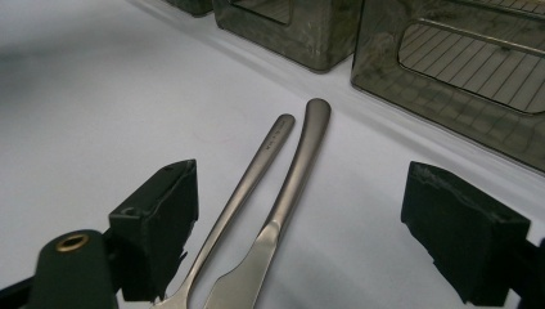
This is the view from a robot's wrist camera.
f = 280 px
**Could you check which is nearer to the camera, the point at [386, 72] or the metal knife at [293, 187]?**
metal knife at [293, 187]

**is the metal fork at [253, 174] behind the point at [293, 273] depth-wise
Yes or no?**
Yes.

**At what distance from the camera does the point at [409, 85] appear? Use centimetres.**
18.4

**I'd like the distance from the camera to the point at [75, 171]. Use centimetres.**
18.0

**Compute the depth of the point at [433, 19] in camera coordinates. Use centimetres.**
15.2

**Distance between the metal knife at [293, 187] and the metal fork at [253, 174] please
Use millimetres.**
25

